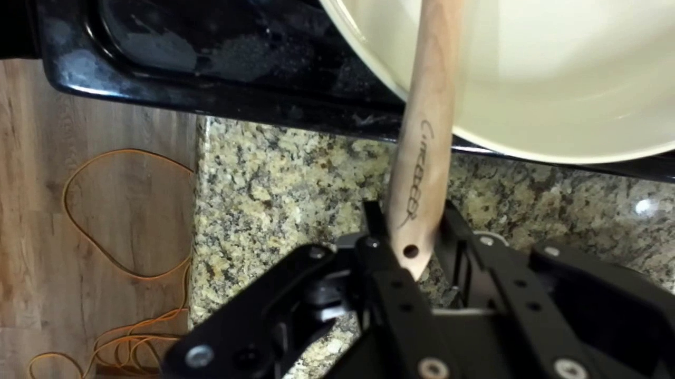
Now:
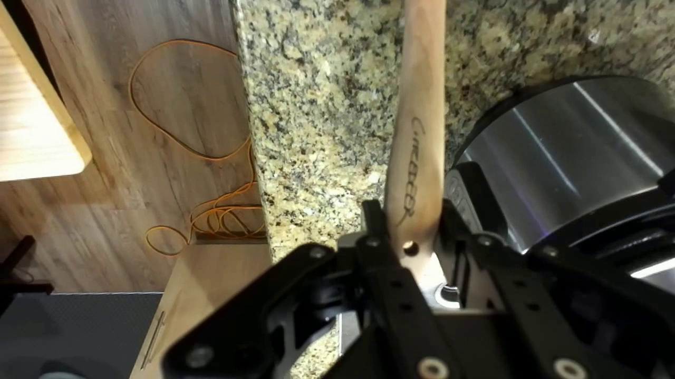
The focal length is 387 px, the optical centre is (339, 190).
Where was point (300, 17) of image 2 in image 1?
[276, 157]
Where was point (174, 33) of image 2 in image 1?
[131, 142]
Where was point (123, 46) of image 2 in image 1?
[70, 147]
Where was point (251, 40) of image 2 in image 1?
[214, 174]
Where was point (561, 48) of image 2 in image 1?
[548, 226]
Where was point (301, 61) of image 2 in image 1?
[269, 204]
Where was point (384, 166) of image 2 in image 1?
[348, 333]
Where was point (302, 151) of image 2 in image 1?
hidden
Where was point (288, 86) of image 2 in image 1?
[248, 230]
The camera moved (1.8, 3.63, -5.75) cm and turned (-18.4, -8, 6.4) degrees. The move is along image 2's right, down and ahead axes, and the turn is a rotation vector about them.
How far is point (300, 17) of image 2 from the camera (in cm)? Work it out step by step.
Same point in image 1: (276, 157)
Lens distortion: small
Corrected for the turn = (276, 157) rotated by (18.4, 8, -6.4) degrees = (317, 30)
Disparity in x = 317 - 300 = 17 px
Pixels from centre = 317 - 339 = -22 px
Depth = (focal length · move right - pixels from centre · move ahead) / disparity = (387 · 1.8 - (-22) · (-5.75)) / 17 = (696.6 - 126.5) / 17 = 570.1 / 17 = 33.5 cm
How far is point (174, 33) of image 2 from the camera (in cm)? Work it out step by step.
Same point in image 1: (131, 142)
Lens distortion: small
Corrected for the turn = (131, 142) rotated by (18.4, 8, -6.4) degrees = (171, 36)
Disparity in x = 171 - 174 = -3 px, too small to triangulate
Depth by eye ≈ 119.6 cm
